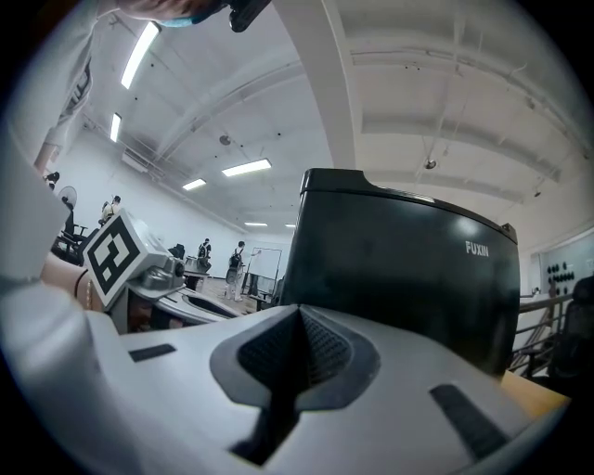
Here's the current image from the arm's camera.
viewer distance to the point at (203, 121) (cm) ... 211.4
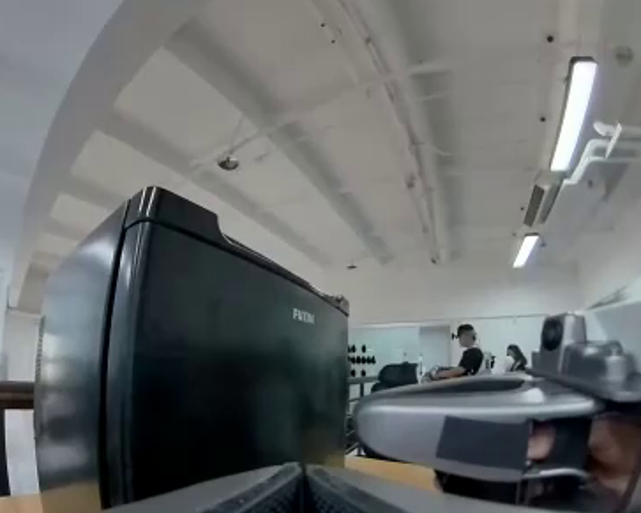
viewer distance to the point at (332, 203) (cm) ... 424.4
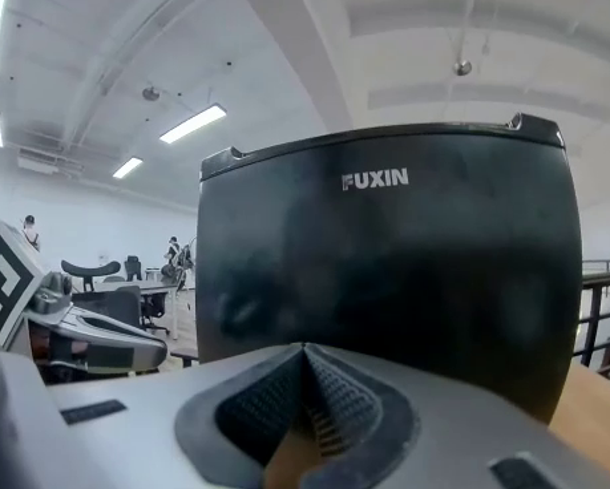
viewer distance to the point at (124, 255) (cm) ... 437.4
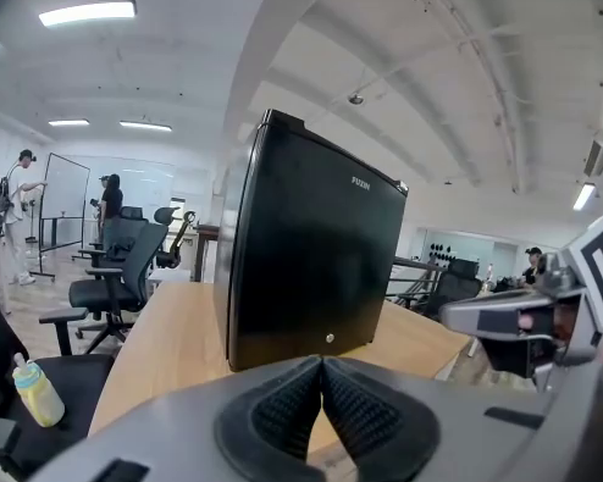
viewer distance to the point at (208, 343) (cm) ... 40.3
